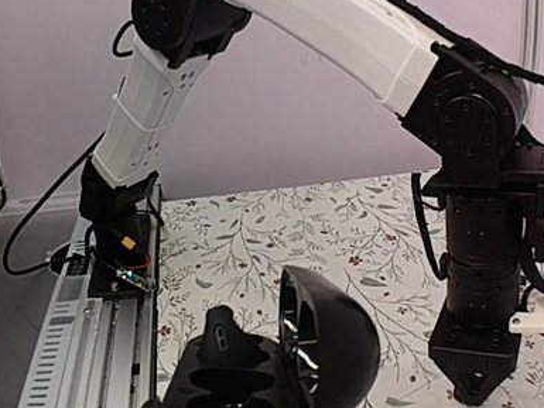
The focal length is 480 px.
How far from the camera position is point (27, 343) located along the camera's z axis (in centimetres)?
46.6

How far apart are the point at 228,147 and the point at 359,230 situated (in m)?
0.282

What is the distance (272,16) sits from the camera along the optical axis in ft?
1.045

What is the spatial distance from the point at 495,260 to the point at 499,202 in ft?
0.137

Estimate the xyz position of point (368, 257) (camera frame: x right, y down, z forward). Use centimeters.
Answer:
(12.3, 6.9, 60.9)

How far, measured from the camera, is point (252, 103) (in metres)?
0.791

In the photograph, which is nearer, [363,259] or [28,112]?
[363,259]

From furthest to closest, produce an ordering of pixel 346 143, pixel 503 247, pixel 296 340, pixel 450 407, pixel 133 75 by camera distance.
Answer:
pixel 346 143
pixel 133 75
pixel 450 407
pixel 503 247
pixel 296 340

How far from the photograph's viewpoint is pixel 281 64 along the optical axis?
0.773 meters

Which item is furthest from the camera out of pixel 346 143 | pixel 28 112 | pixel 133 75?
pixel 346 143

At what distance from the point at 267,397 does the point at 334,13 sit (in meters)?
0.266

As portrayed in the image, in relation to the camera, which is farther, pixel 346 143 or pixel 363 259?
pixel 346 143

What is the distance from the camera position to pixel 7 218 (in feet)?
2.381

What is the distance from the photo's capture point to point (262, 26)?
28.95 inches

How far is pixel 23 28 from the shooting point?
65.6 cm

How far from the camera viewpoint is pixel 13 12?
0.641m

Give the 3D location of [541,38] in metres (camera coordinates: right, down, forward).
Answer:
(0.529, -0.305, 0.796)

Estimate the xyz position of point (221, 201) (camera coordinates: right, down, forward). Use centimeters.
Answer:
(-8.1, -0.4, 76.4)

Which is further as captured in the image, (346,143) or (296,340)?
(346,143)

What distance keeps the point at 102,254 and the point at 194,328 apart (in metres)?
0.169

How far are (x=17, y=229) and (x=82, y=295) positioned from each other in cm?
23.4

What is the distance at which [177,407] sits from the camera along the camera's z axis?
7.2 centimetres

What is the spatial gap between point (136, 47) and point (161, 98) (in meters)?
0.054
